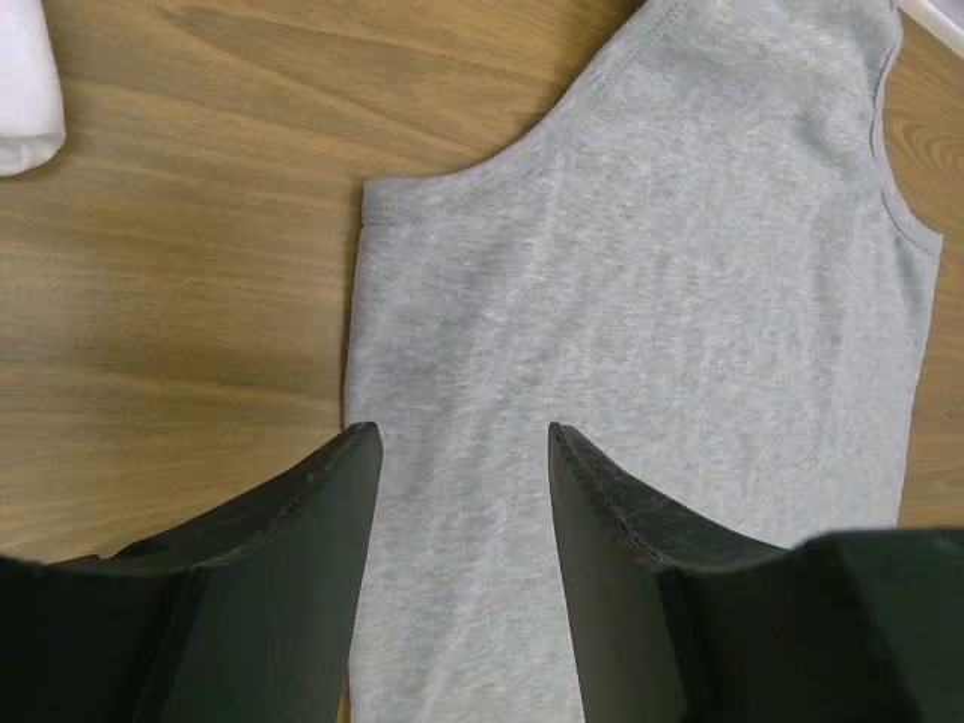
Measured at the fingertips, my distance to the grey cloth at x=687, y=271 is 19.0 cm.
